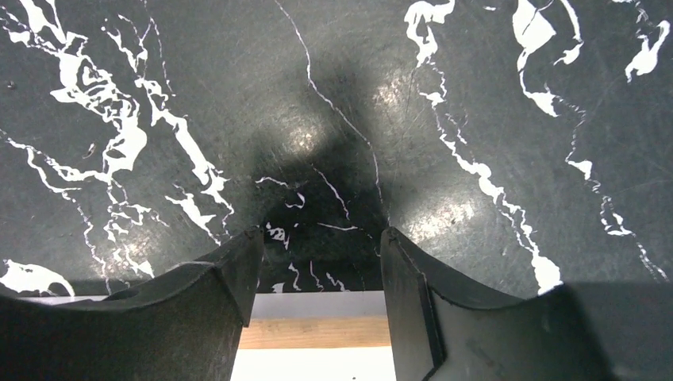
Please tell me the depth of the surface at 570,213 as seen from the camera. Roughly is fine. Reply in plain English.
It's roughly 151 millimetres from the lens.
how far is the surface at 570,213 from the surface at 341,358 in real life
Roughly is fine. Reply in plain English.
roughly 123 millimetres
Not the pixel distance, the real one: how far is the surface at 44,292 from the surface at 168,63? Roughly is fine. Reply in plain English.
Best guess: 122 millimetres.
Depth order question: does the surface at 341,358 come after the surface at 168,63 going away from the camera? (Y/N)
Y.
How far into the scene is the surface at 44,292, counting from the camera? Roughly is fine. Reply in plain English.
The camera is 159 millimetres from the surface at 44,292.
Give the 3D distance separating the surface at 287,332 and the surface at 381,307. Roughly is fine. Reply in plain English.
About 41 millimetres.
camera to the surface at 381,307 distance pls
Roughly is fine. Reply in plain English.
It's roughly 148 millimetres from the lens.
